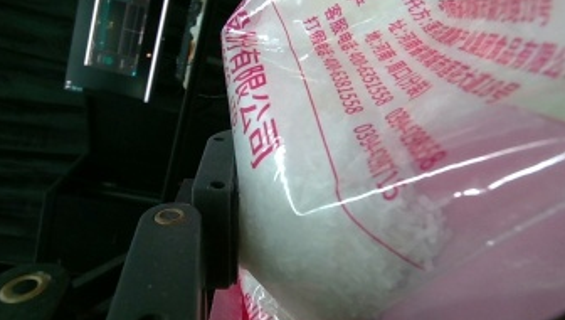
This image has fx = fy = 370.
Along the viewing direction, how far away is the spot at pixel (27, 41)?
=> roughly 1.713 meters
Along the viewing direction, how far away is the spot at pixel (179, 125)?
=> roughly 1.235 meters
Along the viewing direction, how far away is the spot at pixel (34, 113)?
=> roughly 1.804 meters
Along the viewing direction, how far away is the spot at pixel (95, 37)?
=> roughly 1.480 meters
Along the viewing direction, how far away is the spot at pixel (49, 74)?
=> roughly 1.773 meters
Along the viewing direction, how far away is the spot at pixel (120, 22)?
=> roughly 1.482 meters
